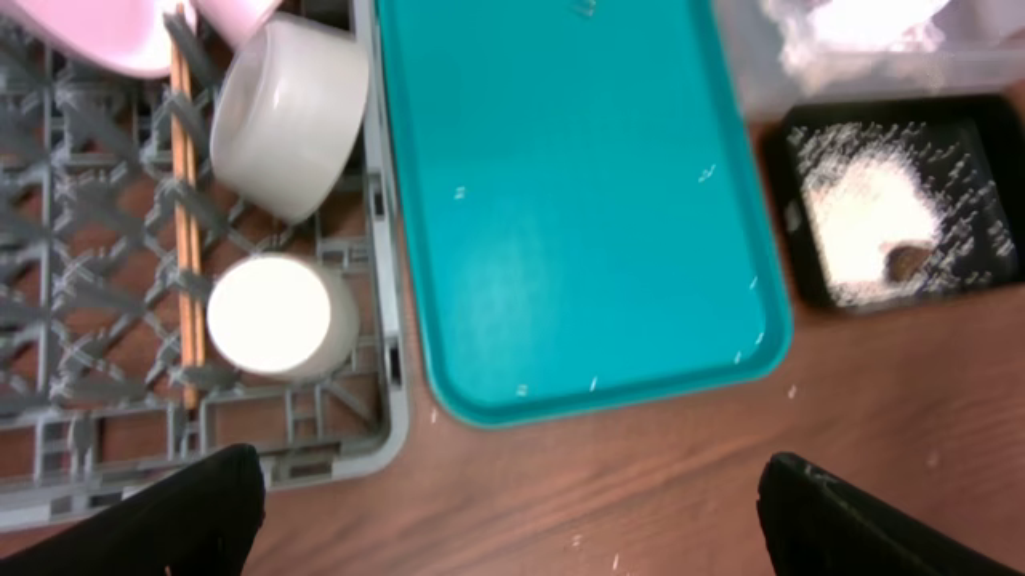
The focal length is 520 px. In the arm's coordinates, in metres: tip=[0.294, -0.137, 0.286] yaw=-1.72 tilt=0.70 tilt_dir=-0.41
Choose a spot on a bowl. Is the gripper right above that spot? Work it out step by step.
Bowl: at (289, 136)
Where the gripper would land: (423, 419)
Gap right in the image ≈ -0.083 m
Gap up in the image ≈ 0.145 m
Image right, in the arm's axes = (cos(yaw), sin(yaw)) = (cos(-1.72), sin(-1.72)) = (-0.149, -0.989)
Image up, in the arm's axes = (-sin(yaw), cos(yaw)) = (0.989, -0.149)
Move = gap right × image right + gap up × image up = -0.083 × (-0.149, -0.989) + 0.145 × (0.989, -0.149) = (0.156, 0.060) m
Target = tip + move = (0.294, -0.137) + (0.156, 0.060) = (0.450, -0.077) m
Distance to move = √(0.156² + 0.060²) = 0.167 m
Lined up (within 0.02 m)? 0.167 ≥ 0.02, so no
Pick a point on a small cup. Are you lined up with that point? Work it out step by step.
Small cup: at (287, 316)
Where the gripper would land: (423, 419)
Gap right in the image ≈ -0.076 m
Gap up in the image ≈ 0.053 m
Image right, in the arm's axes = (cos(yaw), sin(yaw)) = (cos(-1.72), sin(-1.72)) = (-0.149, -0.989)
Image up, in the arm's axes = (-sin(yaw), cos(yaw)) = (0.989, -0.149)
Move = gap right × image right + gap up × image up = -0.076 × (-0.149, -0.989) + 0.053 × (0.989, -0.149) = (0.064, 0.067) m
Target = tip + move = (0.294, -0.137) + (0.064, 0.067) = (0.358, -0.070) m
Distance to move = √(0.064² + 0.067²) = 0.093 m
Lined up (within 0.02 m)? 0.093 ≥ 0.02, so no
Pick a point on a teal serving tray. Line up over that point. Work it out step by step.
Teal serving tray: at (561, 208)
Where the gripper would land: (423, 419)
Gap right in the image ≈ 0.102 m
Gap up in the image ≈ 0.168 m
Image right, in the arm's axes = (cos(yaw), sin(yaw)) = (cos(-1.72), sin(-1.72)) = (-0.149, -0.989)
Image up, in the arm's axes = (-sin(yaw), cos(yaw)) = (0.989, -0.149)
Move = gap right × image right + gap up × image up = 0.102 × (-0.149, -0.989) + 0.168 × (0.989, -0.149) = (0.151, -0.126) m
Target = tip + move = (0.294, -0.137) + (0.151, -0.126) = (0.445, -0.263) m
Distance to move = √(0.151² + (-0.126)²) = 0.197 m
Lined up before moving (within 0.02 m)? 0.197 ≥ 0.02, so no
